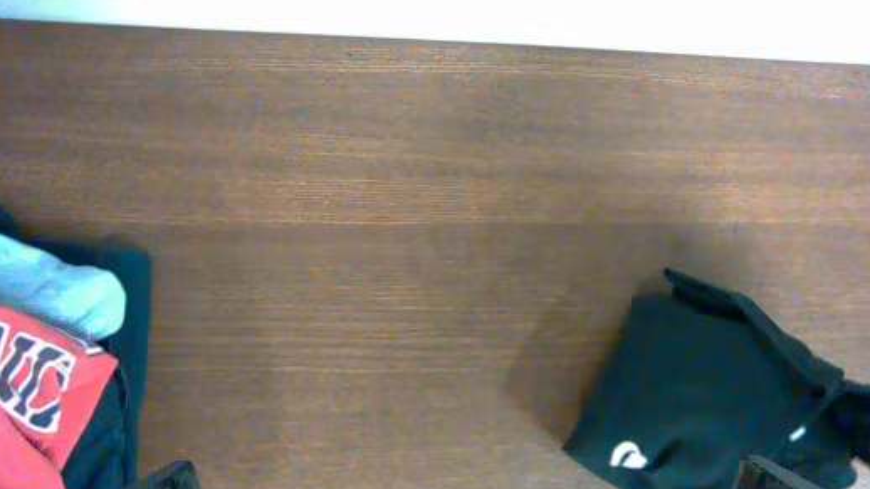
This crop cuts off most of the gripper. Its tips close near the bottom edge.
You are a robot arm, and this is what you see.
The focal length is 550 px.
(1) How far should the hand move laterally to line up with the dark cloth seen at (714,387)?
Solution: right: 6.1 inches
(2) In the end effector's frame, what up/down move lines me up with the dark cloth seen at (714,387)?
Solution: down: 5.2 inches
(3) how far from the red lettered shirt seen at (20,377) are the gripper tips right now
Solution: approx. 9.9 inches
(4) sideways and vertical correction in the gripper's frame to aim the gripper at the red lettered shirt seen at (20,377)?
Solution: left: 8.0 inches, down: 2.7 inches
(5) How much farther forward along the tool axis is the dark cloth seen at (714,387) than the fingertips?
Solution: approx. 8.4 inches
